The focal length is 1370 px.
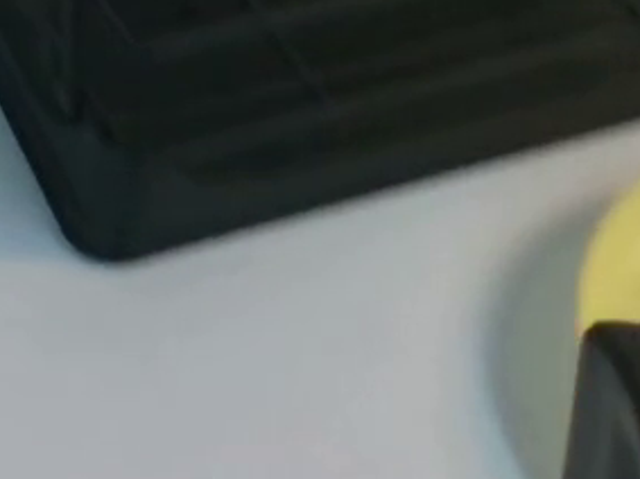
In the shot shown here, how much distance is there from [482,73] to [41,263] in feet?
0.516

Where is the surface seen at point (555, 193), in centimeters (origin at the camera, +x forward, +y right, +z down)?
(46.1, 7.6, -1.6)

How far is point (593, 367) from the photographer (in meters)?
0.116

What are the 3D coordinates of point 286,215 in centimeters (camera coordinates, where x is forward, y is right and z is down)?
(43.7, -1.1, -0.7)

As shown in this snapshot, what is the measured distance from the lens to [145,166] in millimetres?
394

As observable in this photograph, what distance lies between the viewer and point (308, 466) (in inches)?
15.00

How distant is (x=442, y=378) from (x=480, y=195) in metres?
0.076

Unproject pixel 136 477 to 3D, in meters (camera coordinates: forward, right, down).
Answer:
(0.375, -0.050, 0.065)

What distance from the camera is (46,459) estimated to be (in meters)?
0.374

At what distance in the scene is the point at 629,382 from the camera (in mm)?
110

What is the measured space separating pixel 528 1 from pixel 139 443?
0.218 m

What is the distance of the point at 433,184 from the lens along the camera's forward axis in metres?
0.457

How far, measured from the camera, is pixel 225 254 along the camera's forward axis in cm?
42.7

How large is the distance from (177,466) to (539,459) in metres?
0.099

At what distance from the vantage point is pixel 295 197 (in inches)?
17.08

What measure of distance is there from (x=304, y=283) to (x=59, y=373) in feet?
0.263

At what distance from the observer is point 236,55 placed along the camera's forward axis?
45.5 centimetres

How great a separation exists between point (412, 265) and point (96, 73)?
120 millimetres
